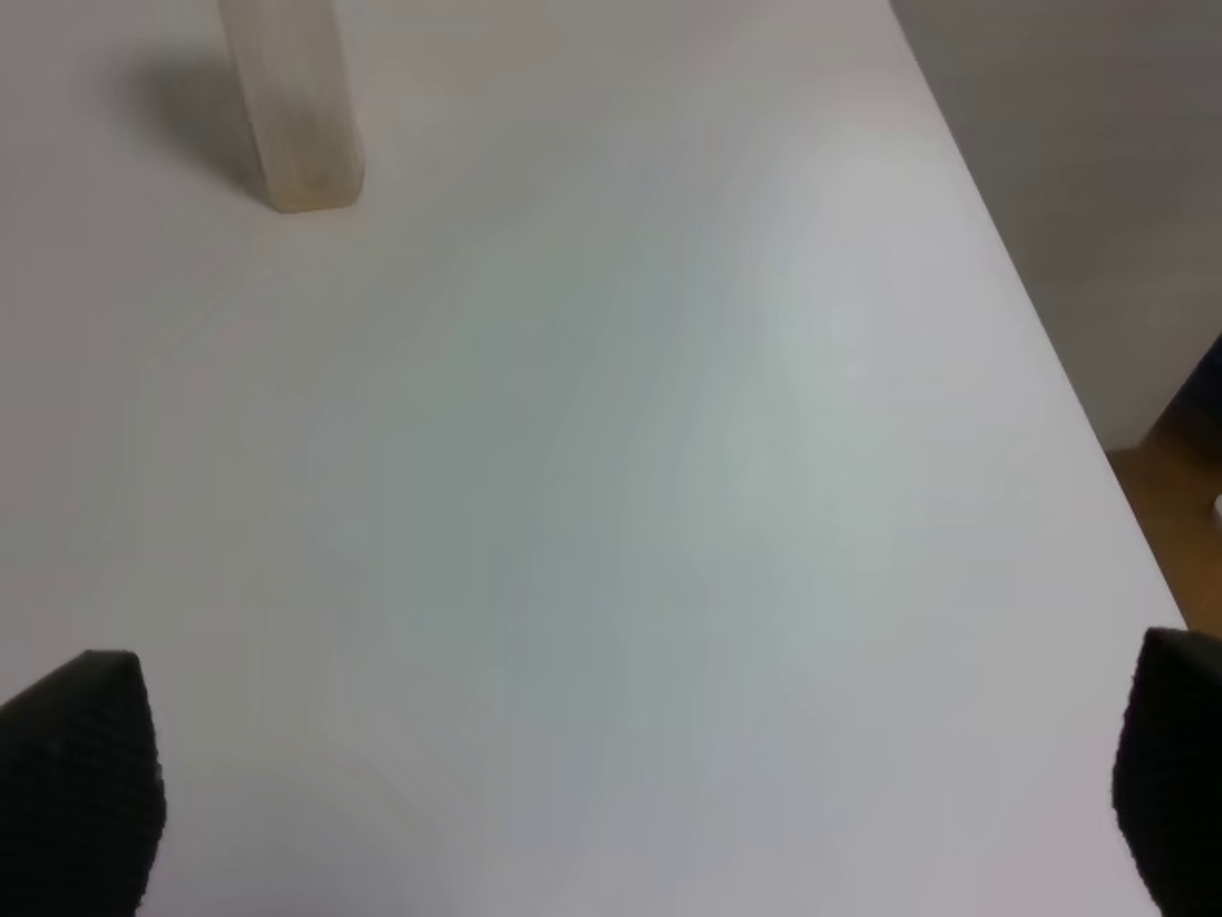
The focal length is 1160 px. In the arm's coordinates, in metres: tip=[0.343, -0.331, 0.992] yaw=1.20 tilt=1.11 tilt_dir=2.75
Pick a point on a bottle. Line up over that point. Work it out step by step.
Bottle: at (287, 52)
Where the gripper would land: below the image
Offset right in the image ~ -0.111 m
Offset up in the image ~ 0.353 m
Image right, in the arm's axes = (cos(yaw), sin(yaw)) = (cos(1.20), sin(1.20)) = (0.362, 0.932)
Image up, in the arm's axes = (-sin(yaw), cos(yaw)) = (-0.932, 0.362)
Move = offset right * image right + offset up * image up = -0.111 * (0.362, 0.932) + 0.353 * (-0.932, 0.362) = (-0.369, 0.024) m
Goal = tip + move = (0.343, -0.331) + (-0.369, 0.024) = (-0.026, -0.307) m
Distance to move = sqrt((-0.369)**2 + 0.024**2) = 0.370 m
Lined up before moving (within 0.02 m)? 0.370 >= 0.02, so no
